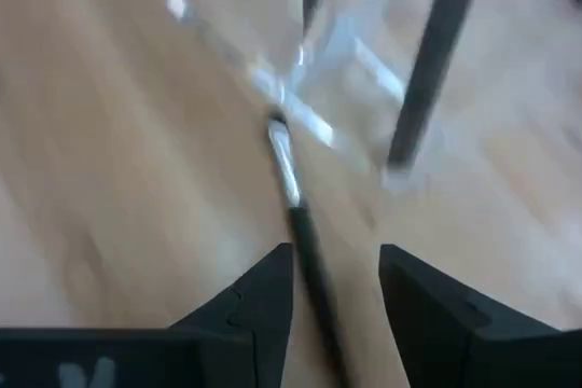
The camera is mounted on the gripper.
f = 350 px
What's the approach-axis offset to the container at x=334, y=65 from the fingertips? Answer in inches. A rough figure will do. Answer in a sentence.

To be level with the container at x=334, y=65, the gripper must still advance 3 in.

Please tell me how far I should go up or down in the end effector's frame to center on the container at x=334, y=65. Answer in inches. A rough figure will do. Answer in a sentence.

For the arm to point straight at the container at x=334, y=65, its up/down shift in the gripper frame is 2 in up.

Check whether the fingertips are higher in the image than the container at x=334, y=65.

No.

